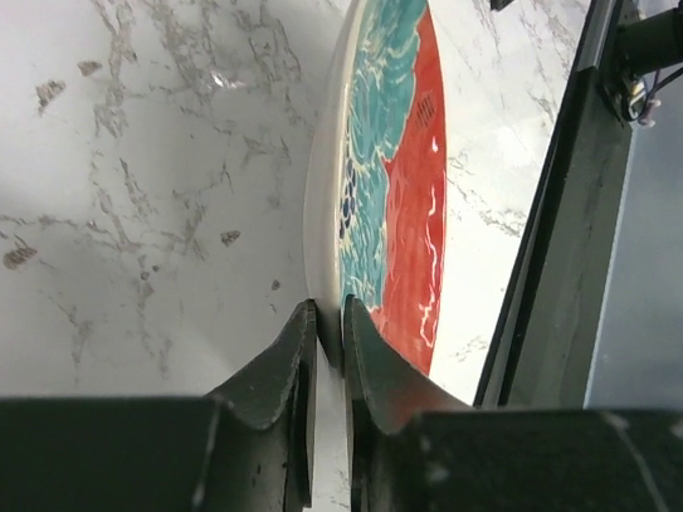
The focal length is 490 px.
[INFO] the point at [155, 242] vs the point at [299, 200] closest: The point at [155, 242].
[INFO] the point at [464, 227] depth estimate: 36 cm.
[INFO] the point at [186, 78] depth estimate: 22 cm.
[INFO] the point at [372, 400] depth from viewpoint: 8 cm.
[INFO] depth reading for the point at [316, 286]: 14 cm.
